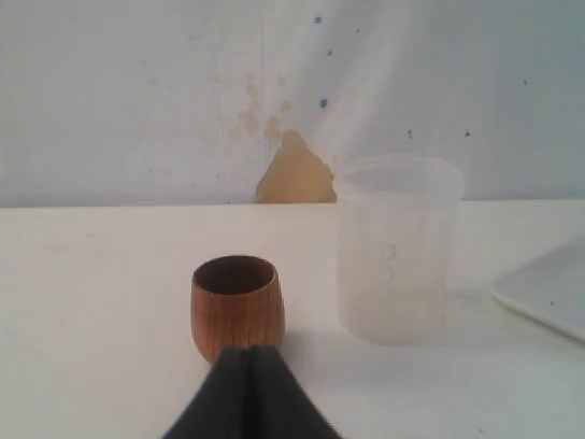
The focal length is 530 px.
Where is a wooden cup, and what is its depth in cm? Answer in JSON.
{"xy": [237, 303], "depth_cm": 36.7}
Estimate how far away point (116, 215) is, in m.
0.73
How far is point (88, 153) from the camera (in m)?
0.77
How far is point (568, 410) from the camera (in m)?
0.37
